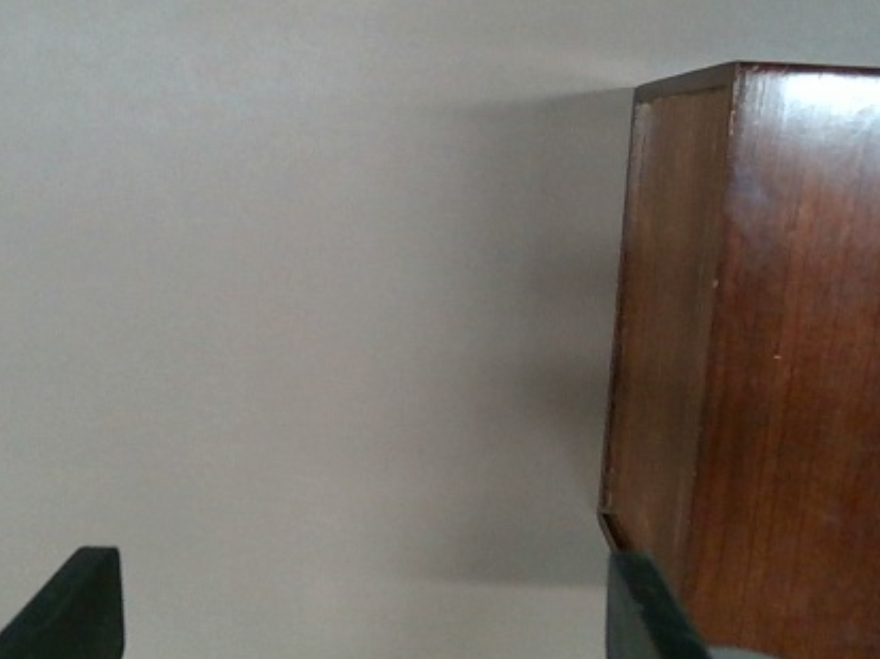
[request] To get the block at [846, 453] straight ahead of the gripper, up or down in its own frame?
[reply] Shift down.
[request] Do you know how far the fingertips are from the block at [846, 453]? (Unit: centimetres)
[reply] It's 37.3 centimetres.
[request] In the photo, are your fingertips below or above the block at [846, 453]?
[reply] In the photo, the fingertips are below the block at [846, 453].
